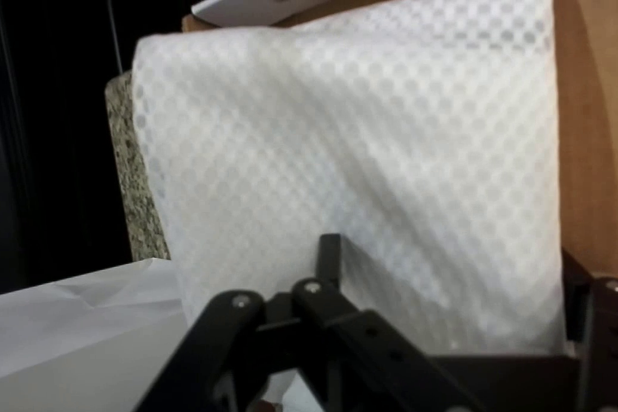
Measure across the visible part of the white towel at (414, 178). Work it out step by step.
Physical size ≈ 14.0 cm
Endpoints: (150, 187), (557, 174)
Apparent size = √((557 − 150)² + (187 − 174)²) = 407 px
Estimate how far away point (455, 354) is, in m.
0.143
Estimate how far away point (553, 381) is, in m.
0.089
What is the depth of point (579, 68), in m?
0.155
